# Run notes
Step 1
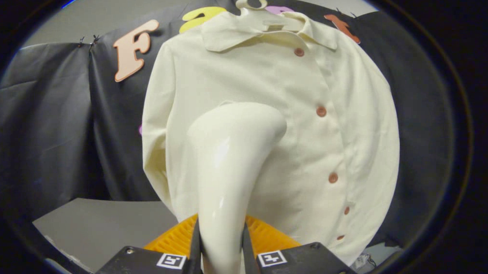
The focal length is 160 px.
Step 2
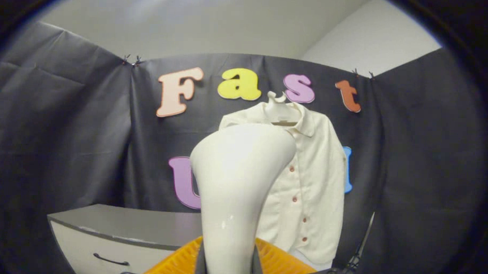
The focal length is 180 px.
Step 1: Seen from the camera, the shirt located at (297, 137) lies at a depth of 17.8 cm.
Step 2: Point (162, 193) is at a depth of 72.9 cm.
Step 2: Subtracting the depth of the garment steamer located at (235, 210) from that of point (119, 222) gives 25.3 cm.
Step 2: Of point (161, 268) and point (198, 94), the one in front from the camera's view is point (161, 268).
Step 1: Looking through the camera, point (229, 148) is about 11.6 cm away.
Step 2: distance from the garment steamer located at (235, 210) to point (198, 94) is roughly 82.1 cm
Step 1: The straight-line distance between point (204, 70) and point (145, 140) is 12.2 cm.
